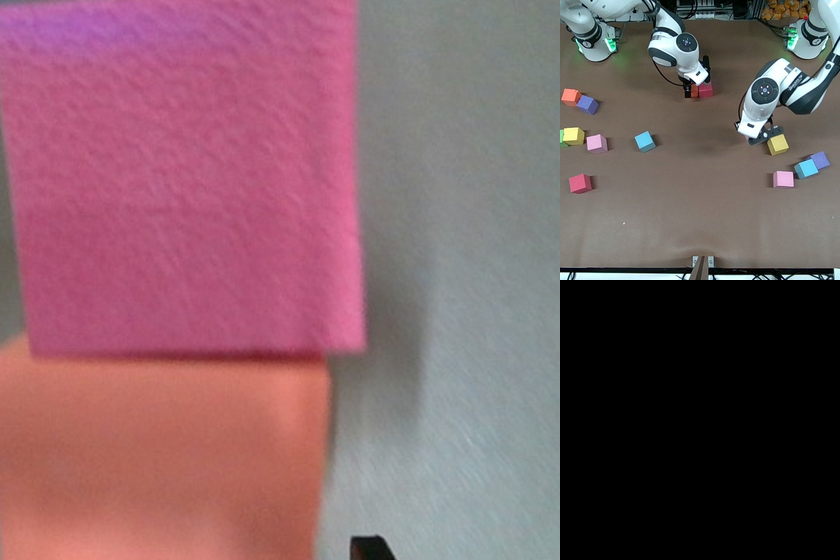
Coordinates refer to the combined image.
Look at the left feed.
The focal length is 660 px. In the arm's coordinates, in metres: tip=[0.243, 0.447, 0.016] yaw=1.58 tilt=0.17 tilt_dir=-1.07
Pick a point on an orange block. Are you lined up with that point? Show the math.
Orange block: pixel (155, 508)
Going straight down, the gripper lands at: (156, 545)
Gap right in the image ≈ 0.006 m
Gap up in the image ≈ 0.026 m
Image right, in the arm's axes = (cos(yaw), sin(yaw)) = (cos(1.58), sin(1.58)) = (-0.009, 1.000)
Image up, in the arm's axes = (-sin(yaw), cos(yaw)) = (-1.000, -0.009)
Move = gap right × image right + gap up × image up = 0.006 × (-0.009, 1.000) + 0.026 × (-1.000, -0.009) = (-0.026, 0.006) m
New position = tip + move = (0.243, 0.447) + (-0.026, 0.006) = (0.217, 0.453) m
Length of the move = √((-0.026)² + 0.006²) = 0.027 m
Lined up (within 0.02 m)? 0.027 ≥ 0.02, so no
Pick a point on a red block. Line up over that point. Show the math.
Red block: pixel (181, 168)
Going straight down, the gripper lands at: (156, 545)
Gap right in the image ≈ 0.013 m
Gap up in the image ≈ 0.092 m
Image right, in the arm's axes = (cos(yaw), sin(yaw)) = (cos(1.58), sin(1.58)) = (-0.009, 1.000)
Image up, in the arm's axes = (-sin(yaw), cos(yaw)) = (-1.000, -0.009)
Move = gap right × image right + gap up × image up = 0.013 × (-0.009, 1.000) + 0.092 × (-1.000, -0.009) = (-0.092, 0.012) m
New position = tip + move = (0.243, 0.447) + (-0.092, 0.012) = (0.151, 0.459) m
Length of the move = √((-0.092)² + 0.012²) = 0.093 m
Lined up before the move (within 0.02 m)? 0.093 ≥ 0.02, so no
